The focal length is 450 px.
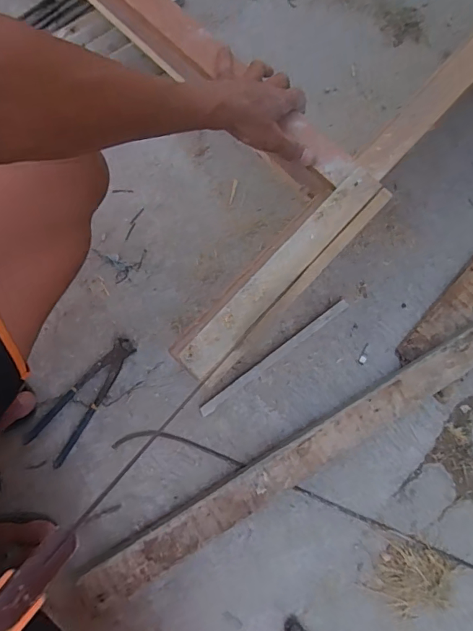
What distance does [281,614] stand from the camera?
0.667m

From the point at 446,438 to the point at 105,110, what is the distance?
0.677 m

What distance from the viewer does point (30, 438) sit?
67.9 centimetres

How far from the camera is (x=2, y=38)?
27.2 centimetres

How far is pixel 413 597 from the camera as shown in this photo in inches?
26.53

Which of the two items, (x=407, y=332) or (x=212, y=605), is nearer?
(x=212, y=605)

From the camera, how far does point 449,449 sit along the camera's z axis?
2.382 ft

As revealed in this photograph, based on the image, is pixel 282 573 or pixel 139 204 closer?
pixel 282 573

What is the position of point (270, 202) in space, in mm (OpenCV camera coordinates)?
(59, -195, 788)

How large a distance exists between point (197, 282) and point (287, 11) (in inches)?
22.12

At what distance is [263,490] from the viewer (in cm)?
66.2

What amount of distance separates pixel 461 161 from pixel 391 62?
0.750 ft

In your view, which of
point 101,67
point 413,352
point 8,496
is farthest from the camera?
point 413,352

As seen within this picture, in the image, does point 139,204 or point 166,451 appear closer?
point 166,451

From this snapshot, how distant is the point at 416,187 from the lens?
31.76 inches

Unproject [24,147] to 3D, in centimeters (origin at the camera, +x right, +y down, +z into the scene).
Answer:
(-14.9, -11.8, 31.7)

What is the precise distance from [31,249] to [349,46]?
71.9cm

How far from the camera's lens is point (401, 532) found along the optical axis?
0.694 m

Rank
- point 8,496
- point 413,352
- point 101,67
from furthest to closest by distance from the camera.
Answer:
point 413,352
point 8,496
point 101,67

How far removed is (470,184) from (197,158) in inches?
19.04

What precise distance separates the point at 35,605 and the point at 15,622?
0.043 feet

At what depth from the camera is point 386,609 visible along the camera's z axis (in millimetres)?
673

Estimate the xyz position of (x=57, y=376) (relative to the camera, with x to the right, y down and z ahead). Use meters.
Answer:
(-0.279, 0.095, 0.700)
